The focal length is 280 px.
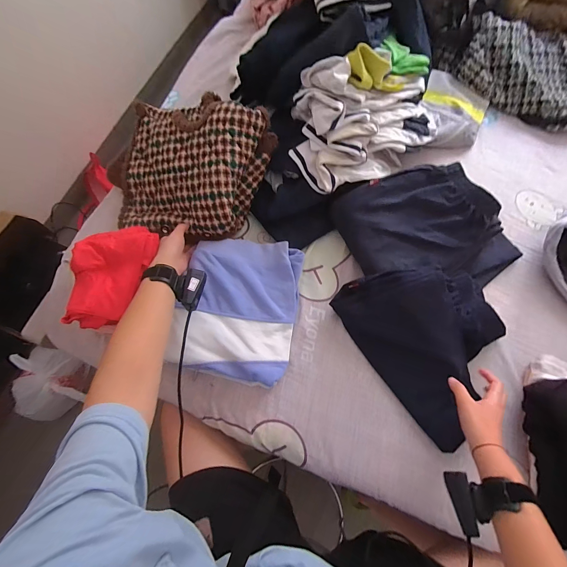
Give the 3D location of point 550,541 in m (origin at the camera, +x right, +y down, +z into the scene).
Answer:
(0.288, 0.278, 0.304)

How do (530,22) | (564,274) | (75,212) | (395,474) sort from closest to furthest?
(395,474) < (564,274) < (530,22) < (75,212)

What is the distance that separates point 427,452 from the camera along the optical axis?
0.517 meters

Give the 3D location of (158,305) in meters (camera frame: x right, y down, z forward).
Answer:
(-0.193, 0.033, 0.434)

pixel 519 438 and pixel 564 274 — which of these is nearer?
pixel 519 438

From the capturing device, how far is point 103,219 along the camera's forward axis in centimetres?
69.1

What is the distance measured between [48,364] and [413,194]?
1.194m

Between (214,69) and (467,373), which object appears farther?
(214,69)

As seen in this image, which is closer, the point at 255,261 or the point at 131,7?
the point at 255,261

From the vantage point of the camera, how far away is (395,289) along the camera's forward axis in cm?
52.8

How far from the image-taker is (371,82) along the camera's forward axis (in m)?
0.556

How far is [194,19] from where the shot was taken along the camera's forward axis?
1.666 meters

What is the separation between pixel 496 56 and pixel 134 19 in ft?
5.446

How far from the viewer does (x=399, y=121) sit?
0.617 m

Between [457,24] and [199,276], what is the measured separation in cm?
89.0

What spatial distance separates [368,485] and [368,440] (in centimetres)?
7.3

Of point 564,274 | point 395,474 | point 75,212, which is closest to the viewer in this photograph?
point 395,474

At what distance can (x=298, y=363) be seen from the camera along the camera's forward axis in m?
0.562

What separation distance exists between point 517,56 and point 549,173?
310 mm

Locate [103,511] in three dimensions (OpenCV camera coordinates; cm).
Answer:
(-14.5, 18.4, 22.7)

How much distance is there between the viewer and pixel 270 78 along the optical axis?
65.4 cm

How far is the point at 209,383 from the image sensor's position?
0.546 metres

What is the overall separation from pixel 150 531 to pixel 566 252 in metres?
0.837
